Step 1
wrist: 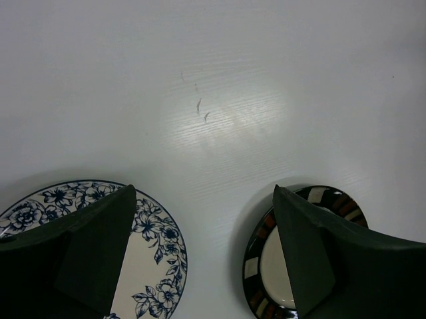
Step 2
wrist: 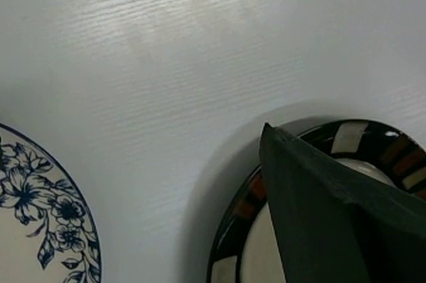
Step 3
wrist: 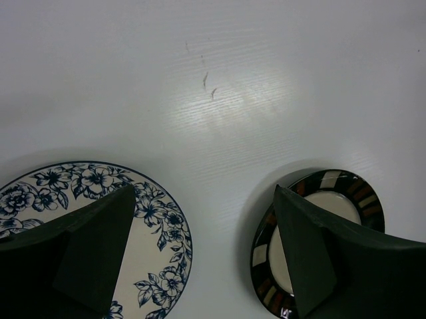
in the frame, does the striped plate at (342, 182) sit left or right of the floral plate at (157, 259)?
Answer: right
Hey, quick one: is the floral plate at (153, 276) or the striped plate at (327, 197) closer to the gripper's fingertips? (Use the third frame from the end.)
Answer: the floral plate
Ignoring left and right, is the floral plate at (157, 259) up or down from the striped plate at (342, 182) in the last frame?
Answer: down
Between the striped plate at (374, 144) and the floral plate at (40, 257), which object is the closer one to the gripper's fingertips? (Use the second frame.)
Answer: the floral plate
